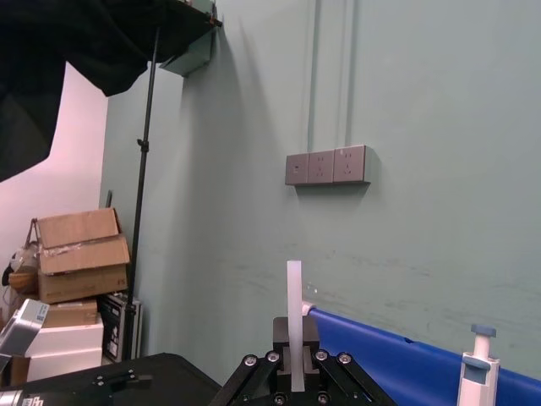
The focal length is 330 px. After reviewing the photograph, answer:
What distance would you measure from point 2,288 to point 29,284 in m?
0.343

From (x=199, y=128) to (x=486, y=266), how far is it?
1.153m

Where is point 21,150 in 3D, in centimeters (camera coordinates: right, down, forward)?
(-82.9, -19.1, 108.3)

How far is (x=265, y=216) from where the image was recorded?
1068 millimetres

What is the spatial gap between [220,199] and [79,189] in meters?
1.587

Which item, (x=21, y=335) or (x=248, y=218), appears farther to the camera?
(x=248, y=218)

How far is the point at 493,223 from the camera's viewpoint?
23.99 inches

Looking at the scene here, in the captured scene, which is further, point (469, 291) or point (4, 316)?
point (4, 316)

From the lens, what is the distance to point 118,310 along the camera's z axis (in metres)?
1.606

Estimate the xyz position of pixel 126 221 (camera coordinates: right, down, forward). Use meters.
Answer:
(-0.897, 0.078, 2.018)

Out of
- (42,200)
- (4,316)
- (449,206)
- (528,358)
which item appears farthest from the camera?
(42,200)

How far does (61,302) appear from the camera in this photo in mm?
1633

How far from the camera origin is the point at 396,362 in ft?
1.090

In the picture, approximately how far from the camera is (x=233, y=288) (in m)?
1.167

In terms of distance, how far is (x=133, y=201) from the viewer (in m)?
1.946

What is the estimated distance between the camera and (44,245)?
1.575 meters

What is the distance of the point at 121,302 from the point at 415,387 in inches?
62.28
